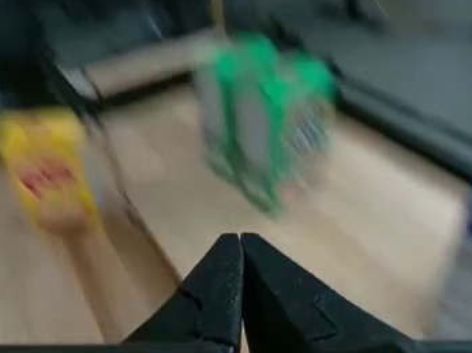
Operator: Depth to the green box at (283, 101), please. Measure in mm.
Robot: 346 mm
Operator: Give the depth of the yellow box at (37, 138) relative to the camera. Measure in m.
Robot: 0.419 m
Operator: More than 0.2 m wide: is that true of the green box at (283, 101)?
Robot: nope
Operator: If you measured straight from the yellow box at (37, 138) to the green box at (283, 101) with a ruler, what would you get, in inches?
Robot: 9.1 in
